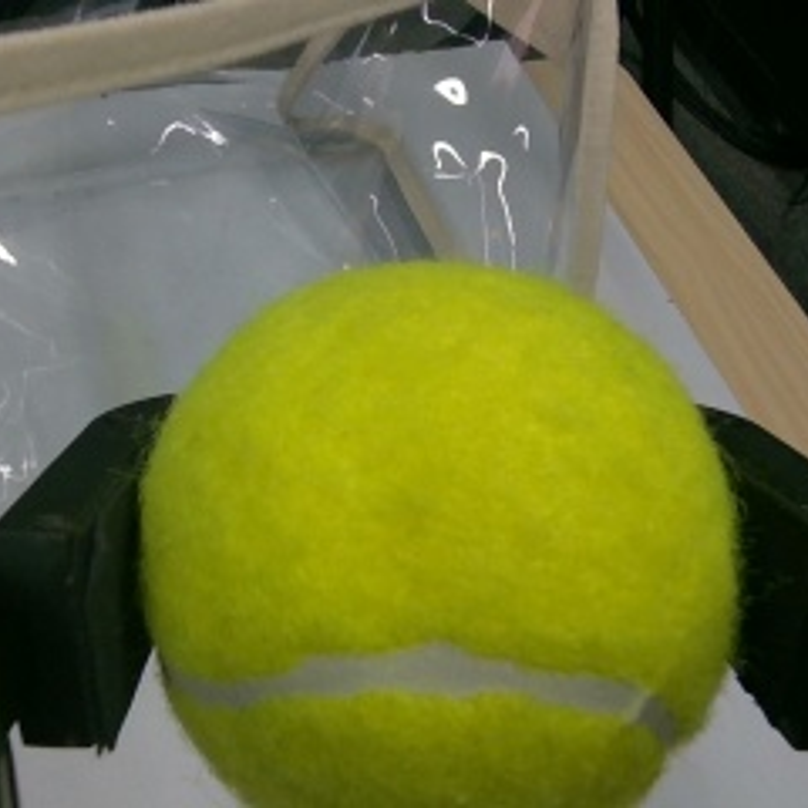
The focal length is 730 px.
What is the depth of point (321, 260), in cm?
35.7
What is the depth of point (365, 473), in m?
0.063
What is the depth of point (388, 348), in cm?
7.0
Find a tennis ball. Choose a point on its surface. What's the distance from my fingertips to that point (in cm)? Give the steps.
Where the fingertips would meet: pixel (413, 445), depth ≈ 11.2 cm
Tennis ball: pixel (439, 516), depth ≈ 6.2 cm
Forward = object depth − fingertip depth = 6.2 − 11.2 = -5.0 cm
Right of the fingertips ≈ -0.2 cm
Down from the fingertips ≈ 0.3 cm
Straight-line distance = √(forward² + right² + down²) = √((-5.0)² + (-0.2)² + 0.3²) = 5.0 cm
